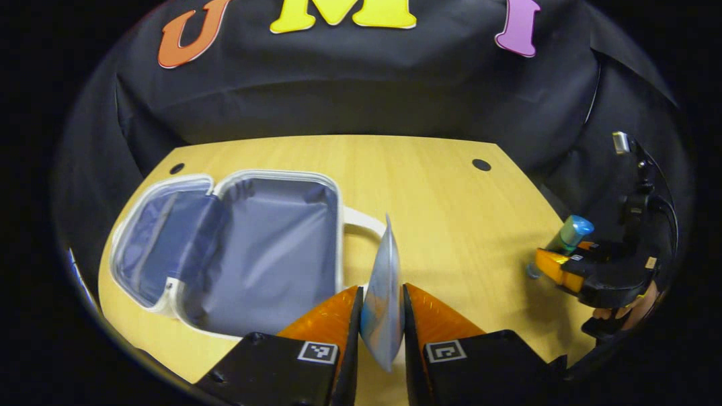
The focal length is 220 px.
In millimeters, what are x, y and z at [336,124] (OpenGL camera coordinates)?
(-70, 241, -545)

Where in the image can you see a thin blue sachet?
[384,296]

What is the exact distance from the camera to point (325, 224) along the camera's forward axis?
333 millimetres

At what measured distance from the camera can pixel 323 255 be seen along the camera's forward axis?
0.975ft

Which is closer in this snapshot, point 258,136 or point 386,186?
point 386,186

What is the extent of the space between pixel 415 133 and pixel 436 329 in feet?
1.932

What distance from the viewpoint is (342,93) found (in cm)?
47.3

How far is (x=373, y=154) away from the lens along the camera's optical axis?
1.676 ft

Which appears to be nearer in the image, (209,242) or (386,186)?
(209,242)

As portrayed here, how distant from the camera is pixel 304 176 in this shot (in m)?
0.337

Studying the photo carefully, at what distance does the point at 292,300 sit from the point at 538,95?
79.4 centimetres

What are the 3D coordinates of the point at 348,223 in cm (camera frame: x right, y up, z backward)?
(-1.8, -3.3, -30.7)

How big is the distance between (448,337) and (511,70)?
68.6cm

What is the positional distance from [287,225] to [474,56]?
614mm

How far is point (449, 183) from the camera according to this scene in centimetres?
43.9

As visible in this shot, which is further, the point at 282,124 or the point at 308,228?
the point at 282,124

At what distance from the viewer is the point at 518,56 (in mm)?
334

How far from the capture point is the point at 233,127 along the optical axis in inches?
20.44
